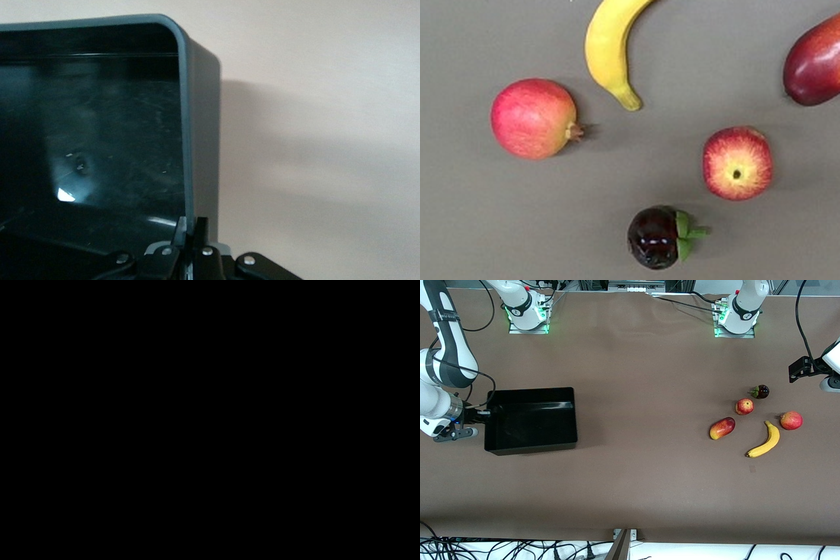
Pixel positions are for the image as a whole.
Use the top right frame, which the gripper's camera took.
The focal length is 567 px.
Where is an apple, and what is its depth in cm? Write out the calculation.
Location: (738, 162)
Endpoints: (738, 127), (738, 200)
Size in pixels = 200 − 127 = 73 px
True size ≈ 6.8 cm
Distance from the camera = focal length × true size / size in pixels = 567 × 6.8 / 73 = 52.8 cm
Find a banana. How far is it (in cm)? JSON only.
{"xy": [626, 2], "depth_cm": 52.0}
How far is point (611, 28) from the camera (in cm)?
52.4
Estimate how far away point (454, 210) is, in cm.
61.0
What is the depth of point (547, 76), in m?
0.577
